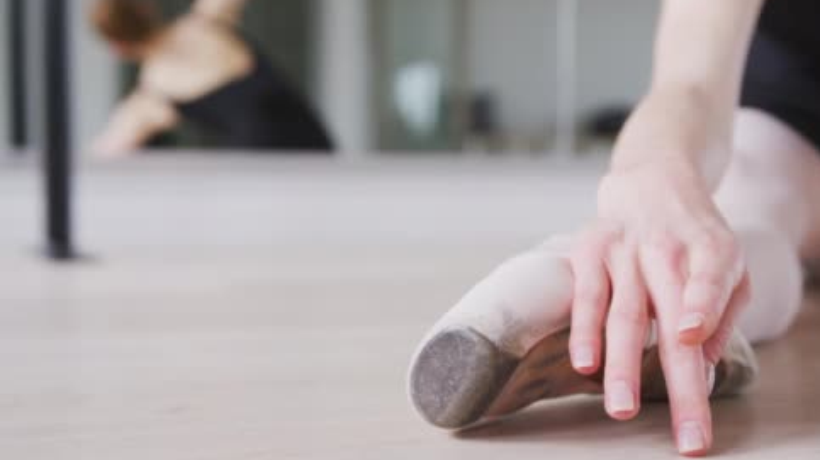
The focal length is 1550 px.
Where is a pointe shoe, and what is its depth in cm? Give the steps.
Location: (525, 350)
Edges: (416, 350), (749, 347)
Span in the image = √((749 - 416)² + (350 - 347)²) = 333 px
True span ≈ 19.0 cm
Depth = focal length × true span / span in the image = 1550 × 19.0 / 333 = 88.4 cm
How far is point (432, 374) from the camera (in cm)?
87.7
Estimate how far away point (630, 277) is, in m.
0.886
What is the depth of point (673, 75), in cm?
99.0
